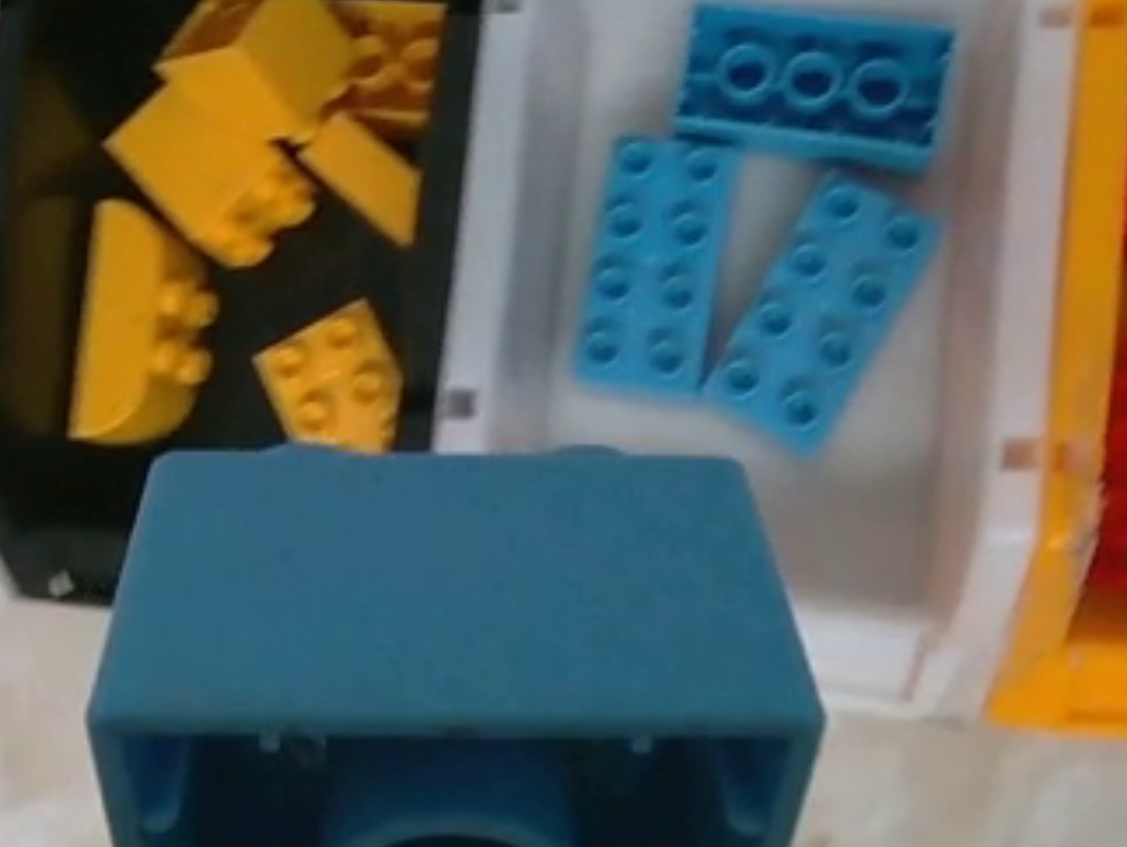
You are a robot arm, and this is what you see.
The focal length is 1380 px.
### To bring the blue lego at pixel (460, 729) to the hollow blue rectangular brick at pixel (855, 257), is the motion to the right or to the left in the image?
right

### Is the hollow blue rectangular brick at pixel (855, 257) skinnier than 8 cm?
yes

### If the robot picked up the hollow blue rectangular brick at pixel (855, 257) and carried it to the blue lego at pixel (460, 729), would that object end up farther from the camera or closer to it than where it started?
closer

